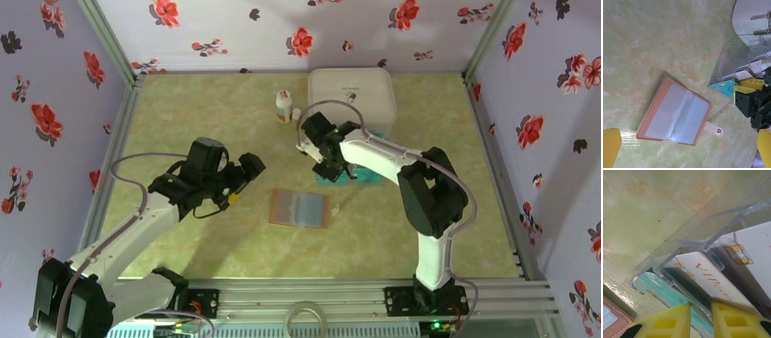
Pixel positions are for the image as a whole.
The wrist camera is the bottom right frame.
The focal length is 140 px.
less depth (pixel (612, 307) vs pixel (694, 283))	Pixel (694, 283).
pixel (617, 257)–pixel (657, 236) distance	1.4in.
pixel (736, 275) camera range	2.5in.
3D distance between pixel (736, 275) and pixel (612, 307)	4.3in.
pixel (686, 214) distance from lens	4.6in.
3D distance between pixel (619, 331) and pixel (686, 214)	4.7in.
sensor-to-pixel (619, 331) distance	4.9in.
